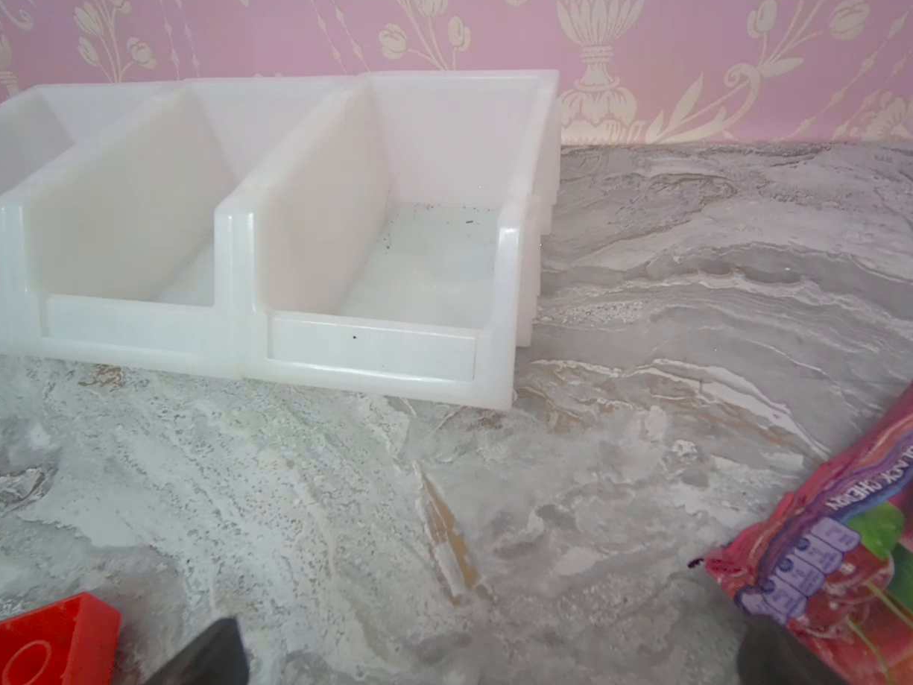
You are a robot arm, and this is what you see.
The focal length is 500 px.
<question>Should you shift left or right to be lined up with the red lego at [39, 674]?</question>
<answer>left</answer>
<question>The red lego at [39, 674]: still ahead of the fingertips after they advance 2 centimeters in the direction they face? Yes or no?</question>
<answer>yes</answer>
